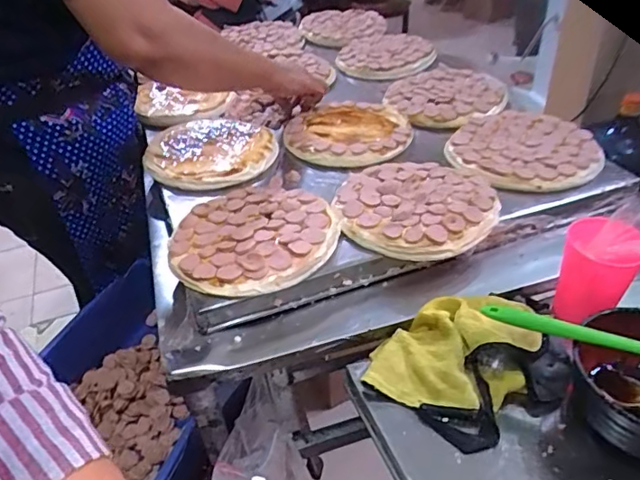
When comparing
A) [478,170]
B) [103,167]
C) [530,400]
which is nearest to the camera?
[530,400]

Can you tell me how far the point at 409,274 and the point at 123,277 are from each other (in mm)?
541

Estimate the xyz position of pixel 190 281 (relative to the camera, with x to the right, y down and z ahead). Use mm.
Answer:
(-141, 45, 574)

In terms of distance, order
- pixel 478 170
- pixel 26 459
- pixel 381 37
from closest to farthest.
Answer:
pixel 26 459 → pixel 478 170 → pixel 381 37

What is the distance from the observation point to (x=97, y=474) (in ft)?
0.909

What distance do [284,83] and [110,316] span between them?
0.510m

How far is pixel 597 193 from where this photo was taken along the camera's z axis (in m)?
0.695

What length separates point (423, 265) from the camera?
628 millimetres

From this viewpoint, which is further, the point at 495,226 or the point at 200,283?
the point at 495,226

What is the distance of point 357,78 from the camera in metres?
1.028

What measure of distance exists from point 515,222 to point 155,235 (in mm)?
481

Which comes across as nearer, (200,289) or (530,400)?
(530,400)

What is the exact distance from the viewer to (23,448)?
10.65 inches

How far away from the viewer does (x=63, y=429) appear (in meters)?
0.286

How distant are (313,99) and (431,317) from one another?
461 mm

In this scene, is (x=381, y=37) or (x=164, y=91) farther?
(x=381, y=37)

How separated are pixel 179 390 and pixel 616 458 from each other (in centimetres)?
41.0

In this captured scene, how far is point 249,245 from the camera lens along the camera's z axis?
59.5 centimetres

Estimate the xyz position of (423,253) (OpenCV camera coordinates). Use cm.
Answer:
(11.6, 1.5, 59.0)

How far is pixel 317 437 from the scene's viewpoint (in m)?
0.702

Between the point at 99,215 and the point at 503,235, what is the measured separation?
59.3 centimetres

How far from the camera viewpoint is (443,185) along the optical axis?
2.190 feet

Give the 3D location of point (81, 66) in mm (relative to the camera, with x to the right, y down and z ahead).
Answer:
(-326, -237, 724)
